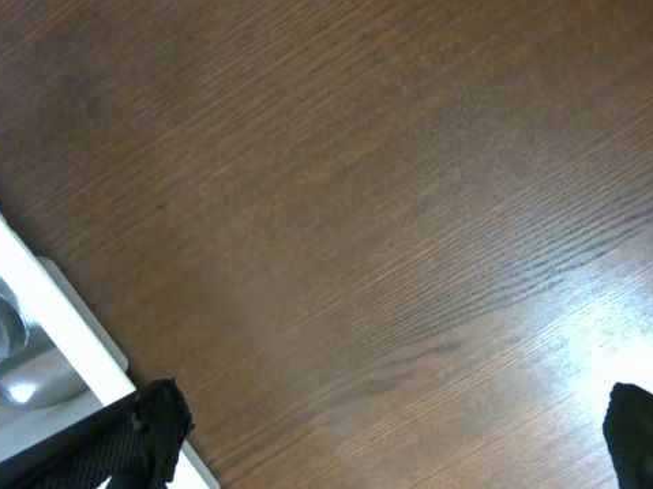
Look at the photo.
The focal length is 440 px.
Along the line the hand is pointing, how far ahead of the fingertips does the spoon located at [33, 380] lie?
Approximately 12.0 centimeters.
I need to center on the spoon located at [33, 380]. Shift left or right?
Left.
